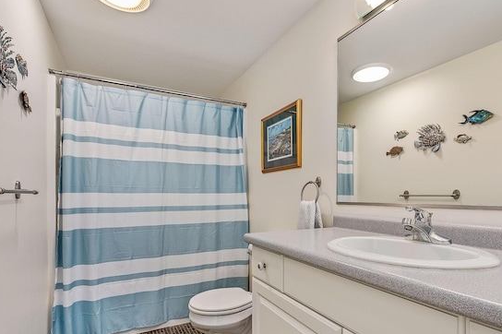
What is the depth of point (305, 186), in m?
1.624
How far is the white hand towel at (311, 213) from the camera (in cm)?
150.4
